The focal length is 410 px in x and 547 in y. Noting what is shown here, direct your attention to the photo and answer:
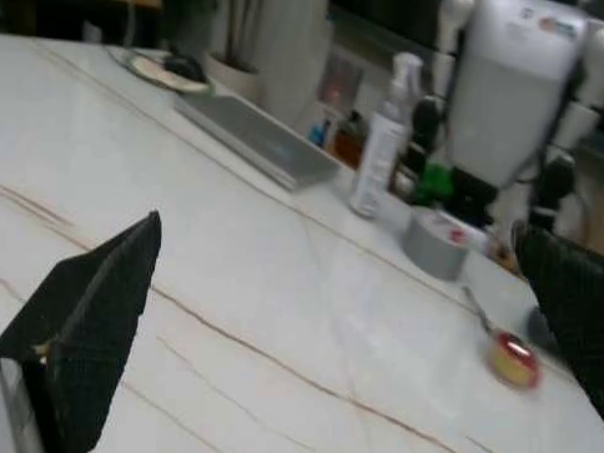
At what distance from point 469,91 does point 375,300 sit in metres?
0.470

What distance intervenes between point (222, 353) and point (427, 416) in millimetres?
210

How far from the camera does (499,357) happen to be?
497 millimetres

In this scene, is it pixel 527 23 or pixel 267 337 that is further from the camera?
pixel 527 23

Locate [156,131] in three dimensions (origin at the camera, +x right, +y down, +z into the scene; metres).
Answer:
(-0.243, -0.119, 0.666)

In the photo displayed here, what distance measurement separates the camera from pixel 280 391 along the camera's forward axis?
360mm

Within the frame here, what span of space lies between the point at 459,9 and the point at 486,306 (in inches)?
18.10

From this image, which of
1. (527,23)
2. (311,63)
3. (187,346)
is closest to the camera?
(187,346)

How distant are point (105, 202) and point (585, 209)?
2034 mm

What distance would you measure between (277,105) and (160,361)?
8.544 ft

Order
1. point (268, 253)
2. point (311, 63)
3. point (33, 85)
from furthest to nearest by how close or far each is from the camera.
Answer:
point (311, 63), point (33, 85), point (268, 253)

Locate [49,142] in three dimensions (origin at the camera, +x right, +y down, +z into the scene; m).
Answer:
(-0.332, -0.082, 0.519)

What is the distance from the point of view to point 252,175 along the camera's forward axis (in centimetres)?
68.0

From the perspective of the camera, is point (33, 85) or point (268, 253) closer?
point (268, 253)

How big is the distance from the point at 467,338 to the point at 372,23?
2.022 m

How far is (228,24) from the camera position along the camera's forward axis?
2771 millimetres

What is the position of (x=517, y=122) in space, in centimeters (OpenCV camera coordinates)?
(42.9, -15.5, 81.1)

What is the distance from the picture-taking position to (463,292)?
649mm

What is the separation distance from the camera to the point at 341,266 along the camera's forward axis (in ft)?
1.859

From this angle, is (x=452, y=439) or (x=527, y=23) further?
(x=527, y=23)

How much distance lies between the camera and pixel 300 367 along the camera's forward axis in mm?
390

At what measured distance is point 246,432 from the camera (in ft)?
1.036

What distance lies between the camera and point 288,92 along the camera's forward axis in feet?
9.125
